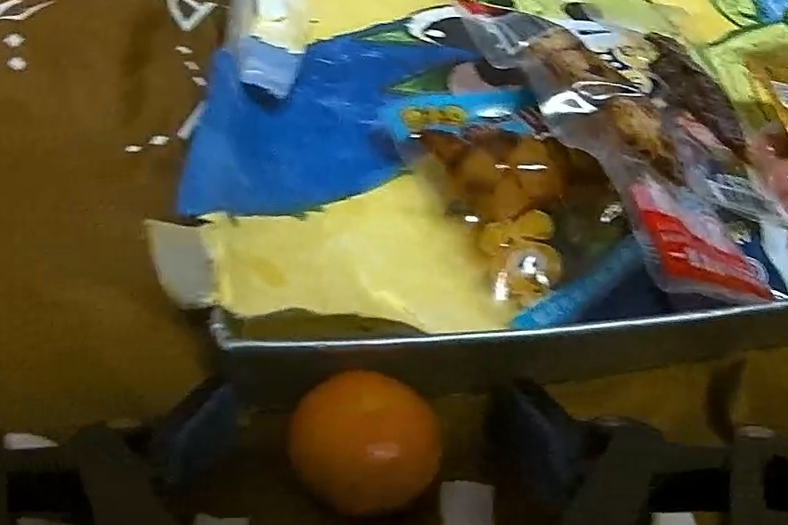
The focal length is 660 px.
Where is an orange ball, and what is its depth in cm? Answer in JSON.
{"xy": [365, 441], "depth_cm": 12.6}
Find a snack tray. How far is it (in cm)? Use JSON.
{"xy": [266, 369], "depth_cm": 13.7}
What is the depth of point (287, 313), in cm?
14.1
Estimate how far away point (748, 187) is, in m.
0.20
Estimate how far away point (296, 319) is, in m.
0.14
